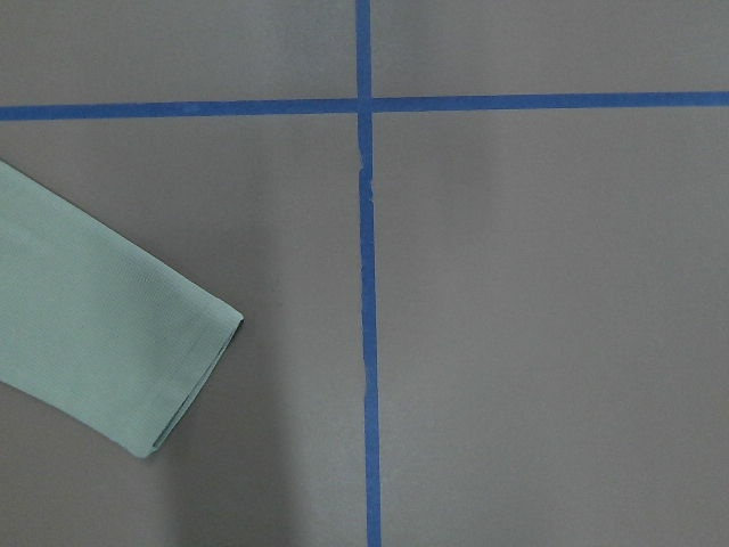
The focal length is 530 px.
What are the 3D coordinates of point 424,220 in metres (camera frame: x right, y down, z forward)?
(0.041, -0.036, 0.371)

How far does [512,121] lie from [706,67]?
0.145 m

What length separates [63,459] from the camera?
370mm

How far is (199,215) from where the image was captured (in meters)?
0.368

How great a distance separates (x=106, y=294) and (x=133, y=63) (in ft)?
0.532

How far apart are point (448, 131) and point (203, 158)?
172 millimetres

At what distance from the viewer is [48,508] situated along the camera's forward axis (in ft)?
1.218

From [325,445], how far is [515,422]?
136mm

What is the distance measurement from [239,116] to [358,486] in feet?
0.896

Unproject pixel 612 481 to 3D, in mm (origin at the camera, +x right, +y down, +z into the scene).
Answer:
(177, 151, 378)

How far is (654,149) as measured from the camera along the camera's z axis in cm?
37.3

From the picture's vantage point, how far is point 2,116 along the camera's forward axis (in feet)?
1.195

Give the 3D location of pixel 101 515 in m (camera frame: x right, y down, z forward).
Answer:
(-0.187, 0.173, 0.372)

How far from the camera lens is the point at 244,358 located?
37.1 cm

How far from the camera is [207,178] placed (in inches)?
14.48

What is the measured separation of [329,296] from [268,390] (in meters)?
0.079

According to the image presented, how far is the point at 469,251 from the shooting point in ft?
1.222

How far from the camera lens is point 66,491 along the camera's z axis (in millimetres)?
371
